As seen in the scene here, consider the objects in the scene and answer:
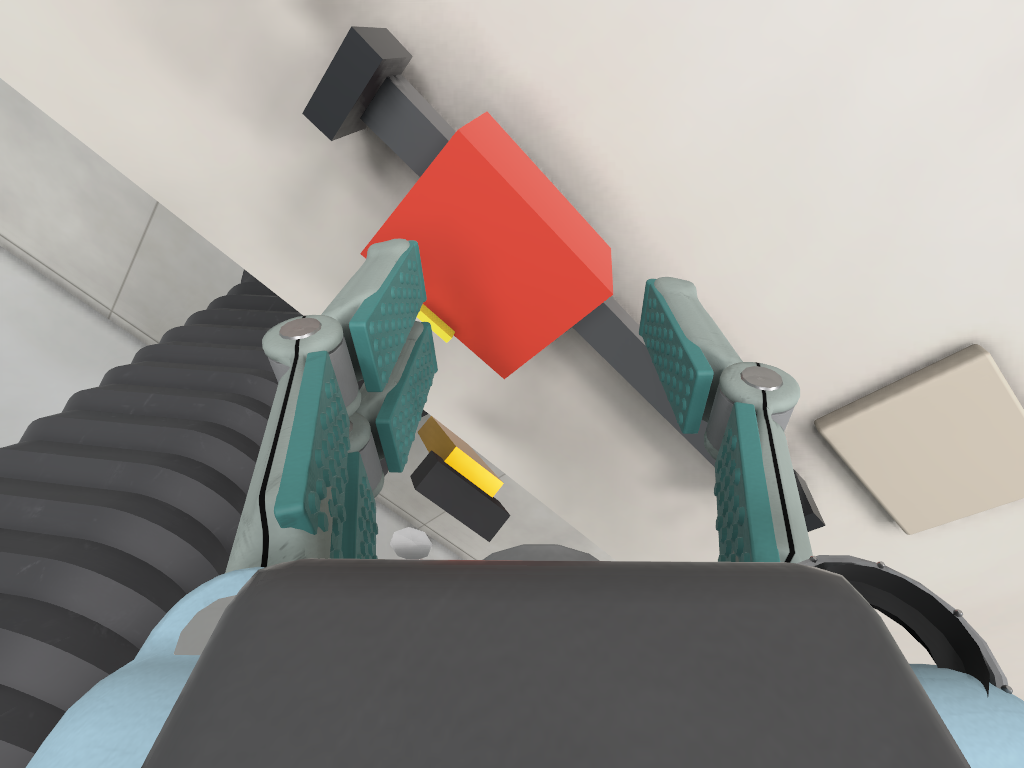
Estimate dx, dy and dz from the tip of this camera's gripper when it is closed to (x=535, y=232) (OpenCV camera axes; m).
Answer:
(0.003, -0.049, 0.063)

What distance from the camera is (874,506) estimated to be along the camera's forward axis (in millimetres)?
378

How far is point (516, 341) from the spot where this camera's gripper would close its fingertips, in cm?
9.5

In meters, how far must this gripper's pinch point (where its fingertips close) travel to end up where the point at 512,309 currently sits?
0.09

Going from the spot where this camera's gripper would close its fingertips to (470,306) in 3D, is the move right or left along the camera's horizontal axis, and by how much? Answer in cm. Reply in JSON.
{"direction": "left", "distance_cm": 2.6}

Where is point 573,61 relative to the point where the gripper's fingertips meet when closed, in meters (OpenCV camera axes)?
(0.025, -0.148, 0.105)

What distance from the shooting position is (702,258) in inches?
11.20

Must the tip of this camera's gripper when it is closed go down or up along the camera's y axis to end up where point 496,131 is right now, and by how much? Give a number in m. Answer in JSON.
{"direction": "up", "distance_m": 0.101}

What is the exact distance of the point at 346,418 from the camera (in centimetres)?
9.1

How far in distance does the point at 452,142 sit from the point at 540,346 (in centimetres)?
9.5

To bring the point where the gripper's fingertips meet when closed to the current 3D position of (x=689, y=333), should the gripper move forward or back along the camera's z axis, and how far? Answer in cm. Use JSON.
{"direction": "back", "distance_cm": 2.1}

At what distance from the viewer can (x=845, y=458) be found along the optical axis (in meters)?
0.34

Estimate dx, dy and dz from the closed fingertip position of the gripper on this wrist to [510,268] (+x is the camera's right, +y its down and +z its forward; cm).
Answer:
(-0.7, -3.6, 7.4)

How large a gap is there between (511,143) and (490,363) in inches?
4.10

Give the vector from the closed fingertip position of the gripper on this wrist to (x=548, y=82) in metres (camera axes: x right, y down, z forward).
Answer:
(0.012, -0.142, 0.112)

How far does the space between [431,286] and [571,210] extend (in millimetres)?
80

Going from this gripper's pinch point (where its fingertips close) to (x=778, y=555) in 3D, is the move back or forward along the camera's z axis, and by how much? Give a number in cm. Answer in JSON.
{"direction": "back", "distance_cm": 6.7}

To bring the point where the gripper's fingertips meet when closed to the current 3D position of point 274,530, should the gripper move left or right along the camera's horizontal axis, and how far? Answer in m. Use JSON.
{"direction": "left", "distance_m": 0.036}

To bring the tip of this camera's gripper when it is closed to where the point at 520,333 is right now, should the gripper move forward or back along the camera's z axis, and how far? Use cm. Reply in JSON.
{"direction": "forward", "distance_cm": 9.2}

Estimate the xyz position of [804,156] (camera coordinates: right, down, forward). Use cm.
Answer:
(15.2, -11.8, 24.6)
